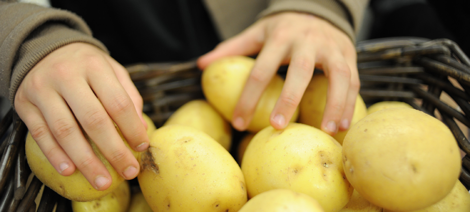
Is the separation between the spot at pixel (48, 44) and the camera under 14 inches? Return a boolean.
True
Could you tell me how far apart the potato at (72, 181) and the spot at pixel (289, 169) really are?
~7.2 inches
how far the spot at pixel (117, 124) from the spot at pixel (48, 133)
~2.2 inches
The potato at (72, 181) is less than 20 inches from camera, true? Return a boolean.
True
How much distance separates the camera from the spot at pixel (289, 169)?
~10.1 inches
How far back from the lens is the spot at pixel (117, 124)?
~10.3 inches
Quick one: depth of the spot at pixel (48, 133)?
~9.9 inches
